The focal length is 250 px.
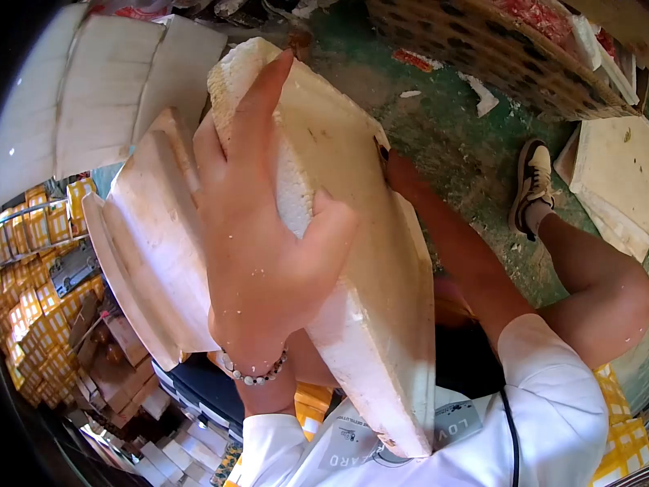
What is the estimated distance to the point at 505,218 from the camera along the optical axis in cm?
59.1

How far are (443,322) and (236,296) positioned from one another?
566 mm

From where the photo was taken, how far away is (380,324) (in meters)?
0.27

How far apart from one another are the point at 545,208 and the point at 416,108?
1.437ft

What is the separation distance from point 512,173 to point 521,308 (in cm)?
48.3

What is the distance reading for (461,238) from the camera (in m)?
0.38

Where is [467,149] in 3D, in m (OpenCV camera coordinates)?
(0.389, -0.265, 0.572)

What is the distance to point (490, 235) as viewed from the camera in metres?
0.63

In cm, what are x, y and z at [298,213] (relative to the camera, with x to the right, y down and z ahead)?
(-1.5, -1.7, 13.8)

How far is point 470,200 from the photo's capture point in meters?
0.62

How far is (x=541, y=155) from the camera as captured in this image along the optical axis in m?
0.44

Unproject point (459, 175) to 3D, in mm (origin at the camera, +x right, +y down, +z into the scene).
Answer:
(372, -193, 605)

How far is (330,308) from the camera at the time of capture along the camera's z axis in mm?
153

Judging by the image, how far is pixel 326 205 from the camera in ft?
0.41

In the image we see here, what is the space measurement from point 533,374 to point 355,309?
0.23 meters

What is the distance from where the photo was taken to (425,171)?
0.63 meters
